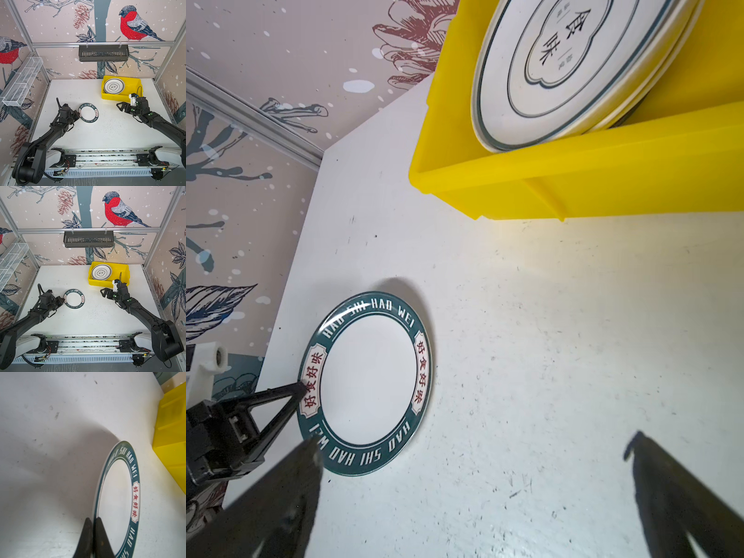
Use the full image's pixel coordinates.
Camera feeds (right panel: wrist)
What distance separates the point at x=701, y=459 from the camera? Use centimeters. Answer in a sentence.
The range from the camera to the point at x=701, y=459 is 16.8 centimeters.

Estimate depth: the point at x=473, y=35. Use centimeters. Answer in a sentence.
Measured from the camera, the point at x=473, y=35 is 29.6 centimeters away.

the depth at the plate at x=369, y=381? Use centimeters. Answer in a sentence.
The plate at x=369, y=381 lies at roughly 38.9 centimeters from the camera.

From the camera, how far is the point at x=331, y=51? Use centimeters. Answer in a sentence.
Measured from the camera, the point at x=331, y=51 is 52.8 centimeters away.

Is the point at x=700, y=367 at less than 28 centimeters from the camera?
Yes

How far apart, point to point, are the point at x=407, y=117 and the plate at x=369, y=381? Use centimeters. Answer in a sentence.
The point at x=407, y=117 and the plate at x=369, y=381 sit about 38.8 centimeters from each other.

